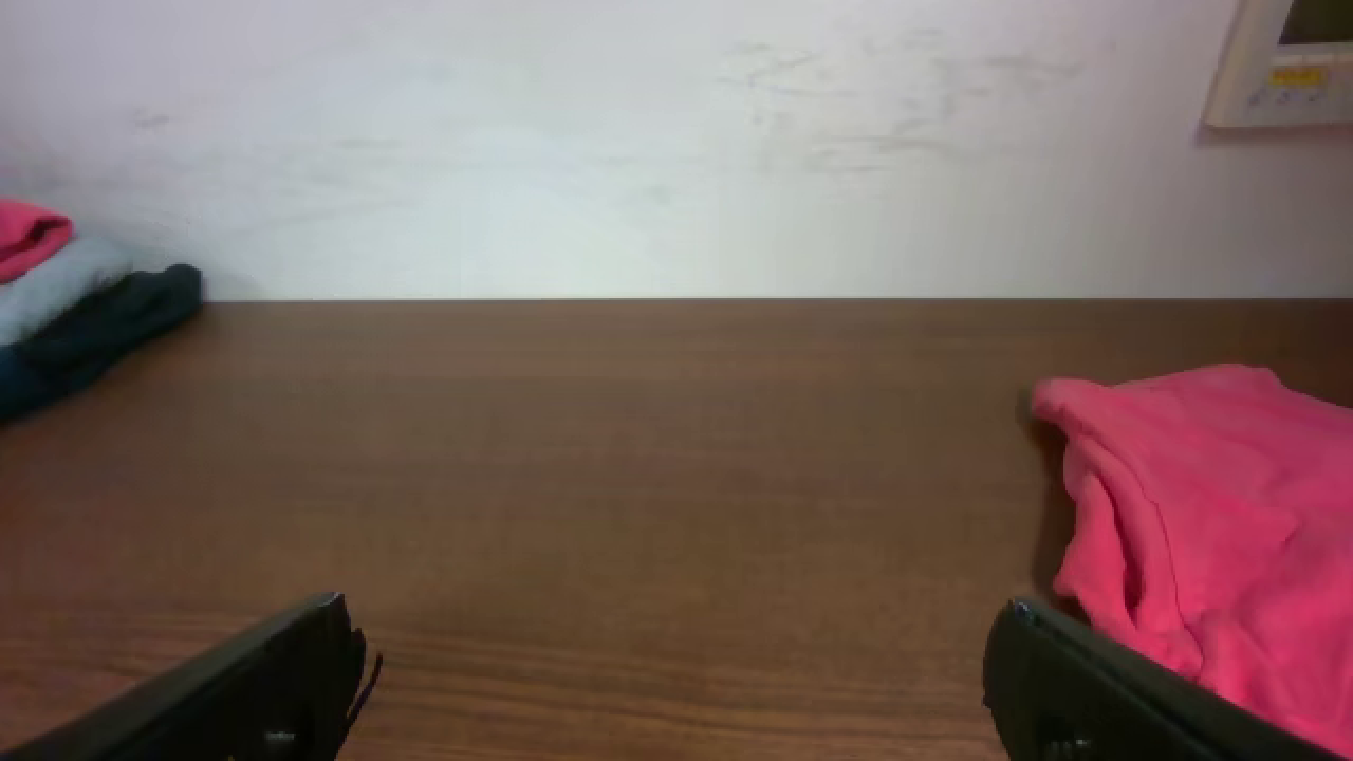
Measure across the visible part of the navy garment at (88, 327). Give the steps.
Actual size ~ 5.4 cm
Edge pixels: (76, 306), (112, 365)
Size in the image = sqrt((112 - 76)**2 + (365 - 306)**2) = 69 px
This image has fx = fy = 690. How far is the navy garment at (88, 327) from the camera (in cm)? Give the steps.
Depth = focal length * actual size / size in the image = 690 * 5.4 / 69 = 54.0 cm
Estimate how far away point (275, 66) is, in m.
0.570
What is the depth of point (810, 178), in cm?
56.4
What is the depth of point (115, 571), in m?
0.353
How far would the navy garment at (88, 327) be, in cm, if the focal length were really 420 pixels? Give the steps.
Depth = focal length * actual size / size in the image = 420 * 5.4 / 69 = 32.9 cm
